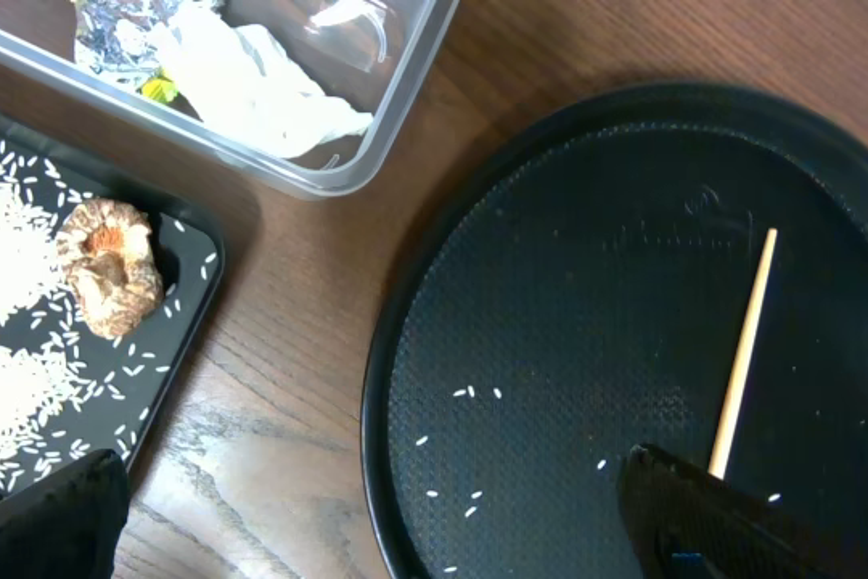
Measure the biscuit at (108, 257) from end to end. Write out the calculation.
Real size: about 6.5 cm
Edge pixels: (90, 198), (131, 330)
Size in pixels = sqrt((131 - 90)^2 + (330 - 198)^2) = 138 px
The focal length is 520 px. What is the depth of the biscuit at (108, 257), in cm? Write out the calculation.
Distance = focal length * real size / size in pixels = 520 * 6.5 / 138 = 24.5 cm
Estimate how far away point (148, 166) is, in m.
0.262
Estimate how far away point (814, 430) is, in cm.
30.4
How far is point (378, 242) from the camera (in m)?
0.277
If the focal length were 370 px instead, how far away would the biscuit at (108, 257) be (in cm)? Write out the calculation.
Distance = focal length * real size / size in pixels = 370 * 6.5 / 138 = 17.4 cm
